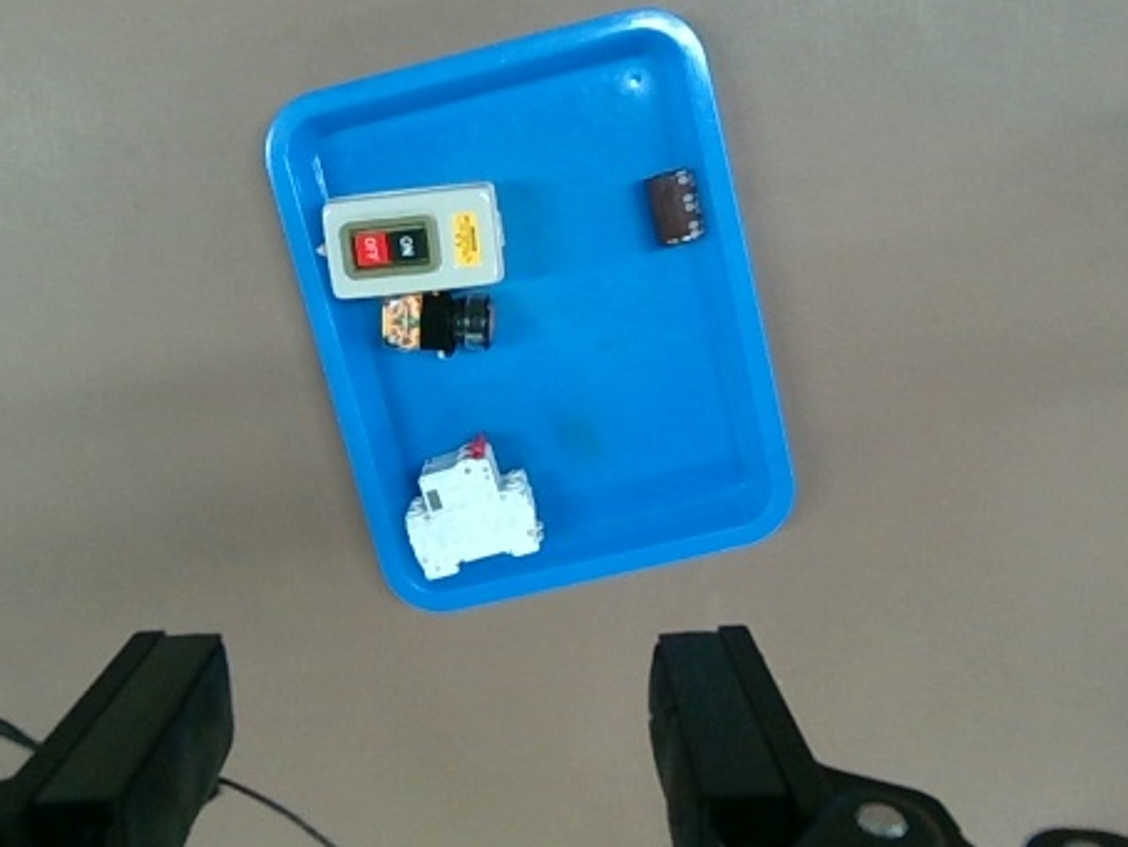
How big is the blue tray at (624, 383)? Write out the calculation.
Real size ~ 32.8 cm
Edge pixels: (471, 53), (602, 576)
Size in the image = sqrt((602 - 471)**2 + (576 - 53)**2) = 539 px
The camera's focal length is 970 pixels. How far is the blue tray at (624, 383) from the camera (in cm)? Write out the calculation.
Distance from the camera = focal length * real size / size in the image = 970 * 32.8 / 539 = 59.0 cm
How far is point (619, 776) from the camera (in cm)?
66.1
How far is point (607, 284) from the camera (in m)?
0.599
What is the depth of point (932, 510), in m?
0.621
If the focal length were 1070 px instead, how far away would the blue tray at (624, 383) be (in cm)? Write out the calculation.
Distance from the camera = focal length * real size / size in the image = 1070 * 32.8 / 539 = 65.1 cm
